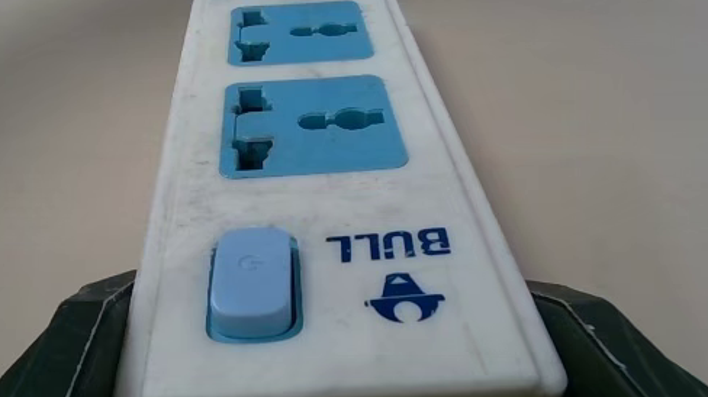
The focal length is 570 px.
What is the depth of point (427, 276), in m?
0.076
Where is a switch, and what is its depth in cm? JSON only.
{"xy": [251, 265], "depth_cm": 7.4}
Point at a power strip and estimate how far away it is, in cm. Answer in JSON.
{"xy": [338, 338], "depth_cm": 7.0}
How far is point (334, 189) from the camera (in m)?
0.090
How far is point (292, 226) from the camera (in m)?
0.084
